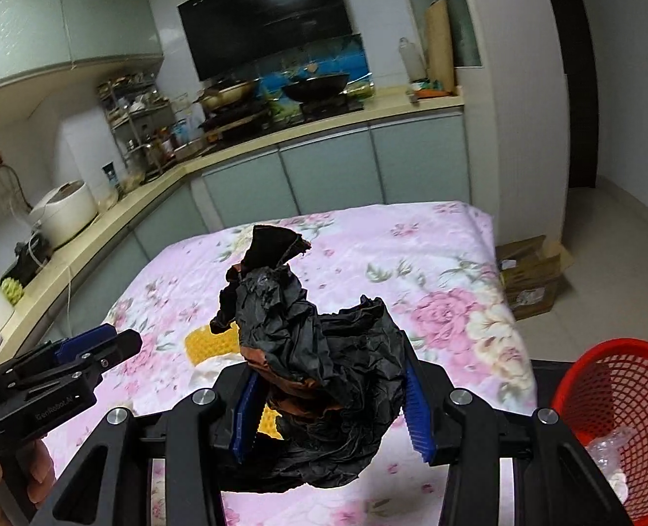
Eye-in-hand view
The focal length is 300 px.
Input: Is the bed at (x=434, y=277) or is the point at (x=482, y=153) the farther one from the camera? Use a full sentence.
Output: Of the bed at (x=434, y=277) and the point at (x=482, y=153), the one sitting further away is the point at (x=482, y=153).
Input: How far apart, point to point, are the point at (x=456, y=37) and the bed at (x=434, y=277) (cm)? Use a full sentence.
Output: The bed at (x=434, y=277) lies at a distance from the point at (x=456, y=37) of about 100.2 cm.
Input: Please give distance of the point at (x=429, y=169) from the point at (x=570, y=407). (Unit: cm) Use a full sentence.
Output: The real-world distance between the point at (x=429, y=169) and the point at (x=570, y=407) is approximately 108.9 cm.
